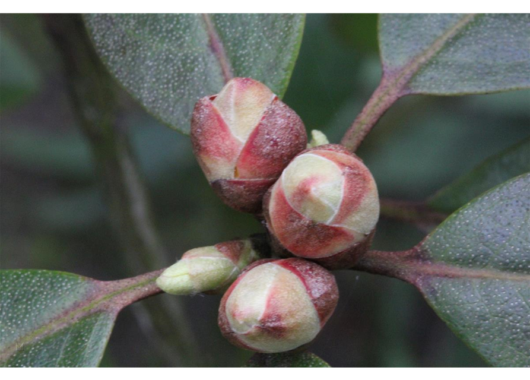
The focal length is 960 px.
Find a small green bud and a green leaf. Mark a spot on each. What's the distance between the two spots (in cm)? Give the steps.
Small green bud: pixel (208, 268), depth ≈ 8.0 cm
Green leaf: pixel (194, 54), depth ≈ 9.4 cm
Gap across the image ≈ 2.0 cm
Depth gap = 9.4 - 8.0 = 1.4 cm
Distance = √(gap across the image² + depth gap²) = √(2.0² + 1.4²) = 2.4 cm
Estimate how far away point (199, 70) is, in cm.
9.4
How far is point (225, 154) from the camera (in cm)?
7.9
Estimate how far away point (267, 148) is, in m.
0.08
